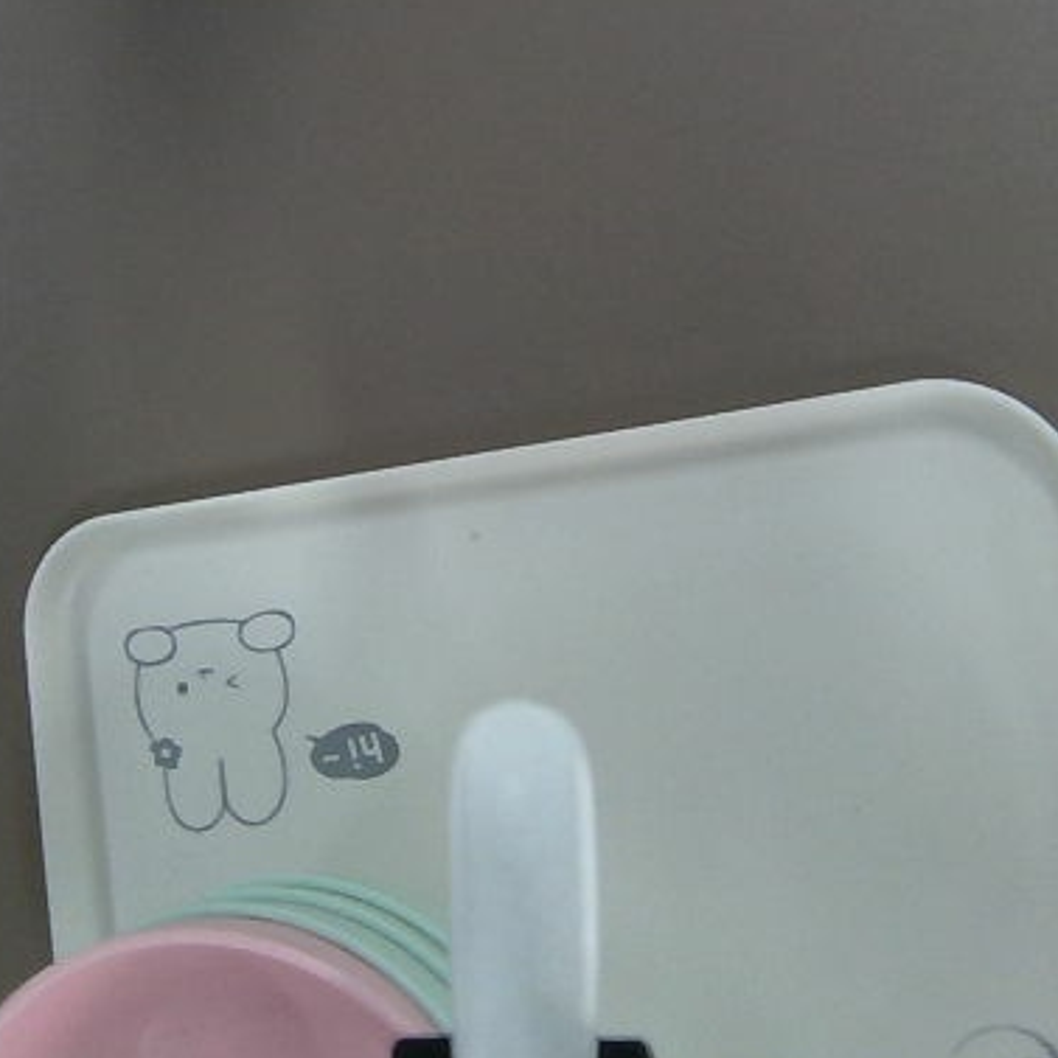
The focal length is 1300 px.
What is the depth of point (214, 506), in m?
0.40
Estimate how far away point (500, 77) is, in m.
0.38
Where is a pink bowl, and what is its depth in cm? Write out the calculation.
Position in the image: (228, 1000)
Edges: (4, 1003), (413, 1003)
Span in the image = 413 - 4 = 409 px
True span ~ 9.1 cm
Depth = focal length * true span / span in the image = 1300 * 9.1 / 409 = 28.9 cm
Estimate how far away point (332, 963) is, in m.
0.29
